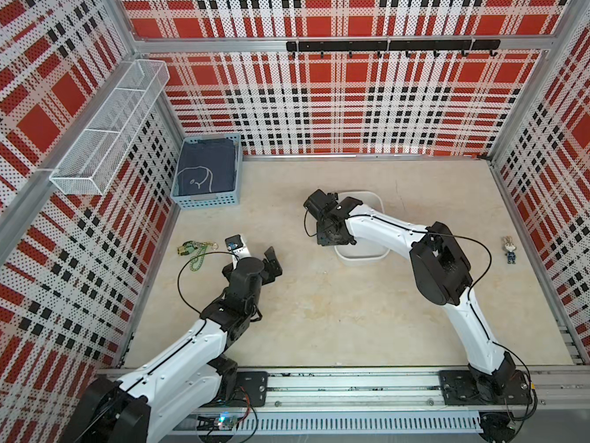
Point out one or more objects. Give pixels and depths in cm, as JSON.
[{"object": "small toy figure keychain", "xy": [508, 247], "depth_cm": 96.4}, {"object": "folded navy blue cloth", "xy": [205, 167], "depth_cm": 109.6}, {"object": "white wire mesh shelf", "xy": [91, 164], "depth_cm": 70.2}, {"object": "green circuit board", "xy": [227, 422], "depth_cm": 69.8}]
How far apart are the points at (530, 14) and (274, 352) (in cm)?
112.1
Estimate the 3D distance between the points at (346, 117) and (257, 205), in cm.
44.7
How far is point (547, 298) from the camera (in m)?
0.91
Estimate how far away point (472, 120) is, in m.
1.17
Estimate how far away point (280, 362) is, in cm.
79.1
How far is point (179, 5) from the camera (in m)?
0.85
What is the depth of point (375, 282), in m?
0.93
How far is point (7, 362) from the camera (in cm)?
56.6
